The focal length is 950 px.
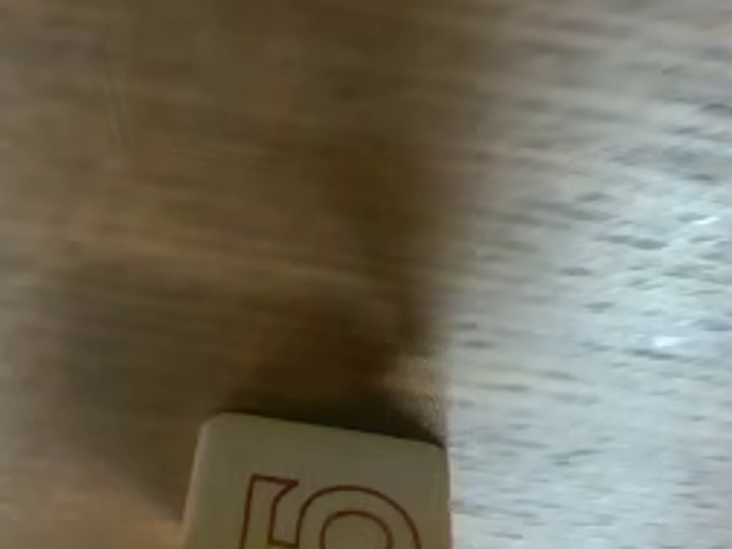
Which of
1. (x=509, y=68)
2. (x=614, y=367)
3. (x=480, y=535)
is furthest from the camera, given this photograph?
(x=480, y=535)

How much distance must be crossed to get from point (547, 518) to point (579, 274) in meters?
0.044

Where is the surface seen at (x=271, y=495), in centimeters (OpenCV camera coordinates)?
(-1.1, 2.4, 10.3)

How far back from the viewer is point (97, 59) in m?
0.078

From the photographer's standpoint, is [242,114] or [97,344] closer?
[242,114]

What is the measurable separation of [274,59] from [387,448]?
0.169 feet

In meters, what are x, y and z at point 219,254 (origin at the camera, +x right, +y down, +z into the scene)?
(-0.015, -0.002, 0.093)

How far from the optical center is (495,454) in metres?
0.115

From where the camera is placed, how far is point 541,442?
0.369ft

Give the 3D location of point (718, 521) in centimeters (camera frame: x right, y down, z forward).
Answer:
(4.5, 3.1, 12.3)

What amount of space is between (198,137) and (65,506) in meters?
0.068

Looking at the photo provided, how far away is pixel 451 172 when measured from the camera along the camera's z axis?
8.5 centimetres

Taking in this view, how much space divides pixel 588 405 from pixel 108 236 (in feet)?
0.182

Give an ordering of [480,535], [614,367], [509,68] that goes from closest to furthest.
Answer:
[509,68]
[614,367]
[480,535]

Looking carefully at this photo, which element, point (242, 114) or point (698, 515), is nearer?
point (242, 114)

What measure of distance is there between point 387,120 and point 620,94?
0.062ft

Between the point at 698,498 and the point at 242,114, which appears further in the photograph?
the point at 698,498

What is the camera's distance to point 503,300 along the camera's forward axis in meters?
0.096

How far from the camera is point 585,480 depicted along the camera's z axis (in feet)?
0.385

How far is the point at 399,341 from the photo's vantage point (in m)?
0.101

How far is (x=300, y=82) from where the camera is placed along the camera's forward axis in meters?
0.079

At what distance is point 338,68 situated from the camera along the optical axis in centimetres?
7.8
